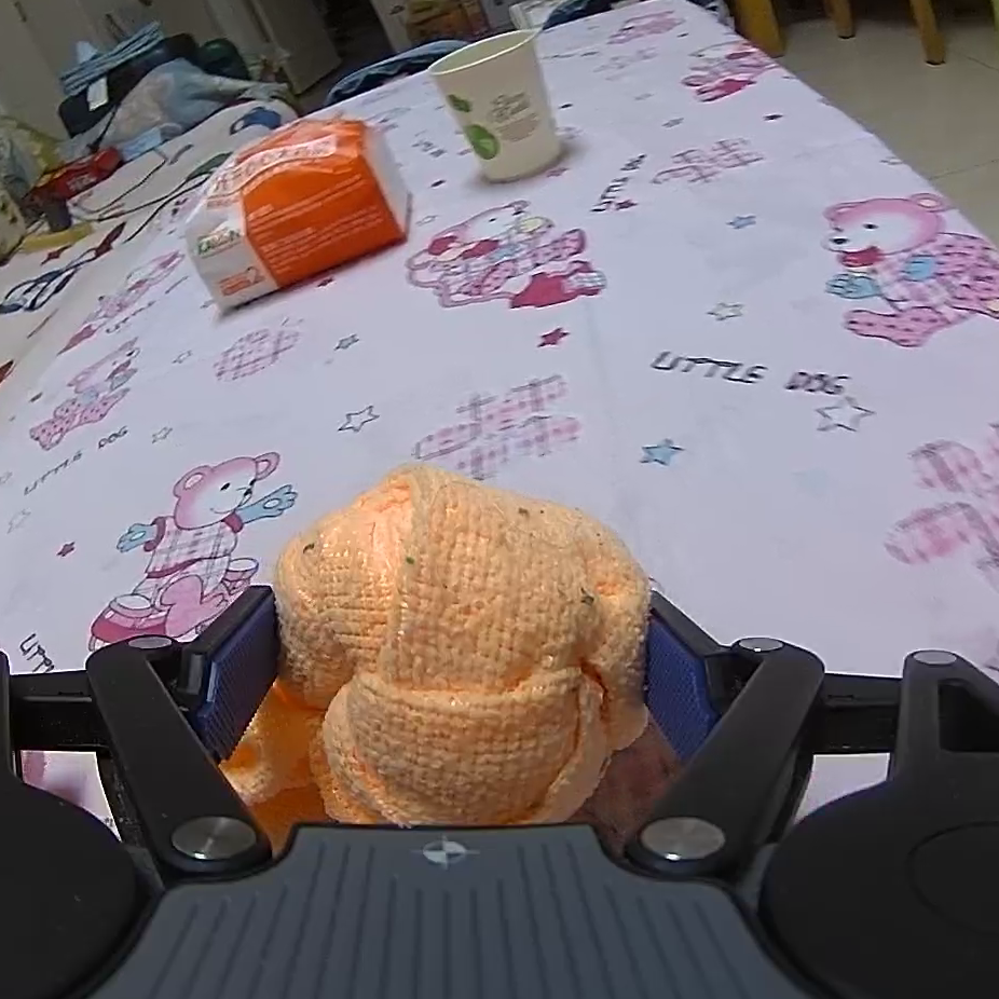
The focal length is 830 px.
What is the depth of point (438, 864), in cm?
5.8
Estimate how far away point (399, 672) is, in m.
0.114
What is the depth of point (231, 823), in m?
0.063
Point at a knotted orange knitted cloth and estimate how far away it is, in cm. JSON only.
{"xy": [464, 626], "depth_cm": 11.4}
